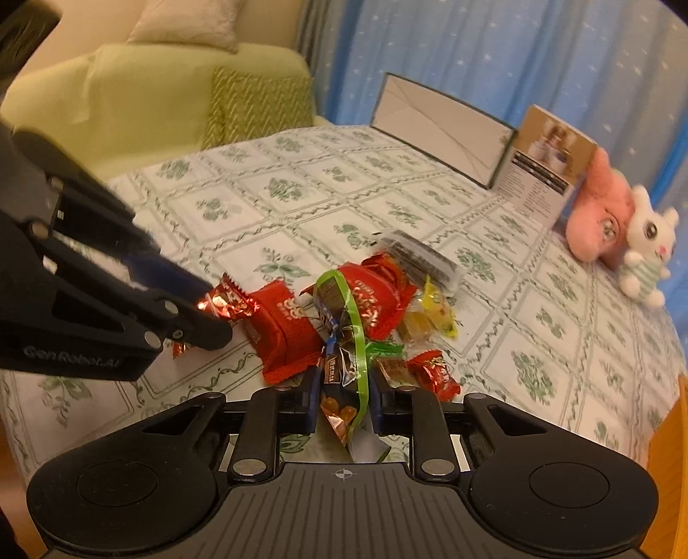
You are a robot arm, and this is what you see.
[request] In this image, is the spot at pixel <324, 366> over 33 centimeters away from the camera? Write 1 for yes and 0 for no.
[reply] 0
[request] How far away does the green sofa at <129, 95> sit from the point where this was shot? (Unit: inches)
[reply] Looks like 28.7 inches.
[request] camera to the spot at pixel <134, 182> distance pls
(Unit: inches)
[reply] I'd say 11.0 inches.
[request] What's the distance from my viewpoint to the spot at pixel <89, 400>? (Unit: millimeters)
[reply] The spot at pixel <89, 400> sits about 131 millimeters away.
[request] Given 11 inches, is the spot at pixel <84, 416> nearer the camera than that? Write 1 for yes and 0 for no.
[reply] 1
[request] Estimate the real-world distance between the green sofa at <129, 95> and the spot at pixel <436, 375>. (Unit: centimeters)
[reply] I'd say 117.4 centimeters.
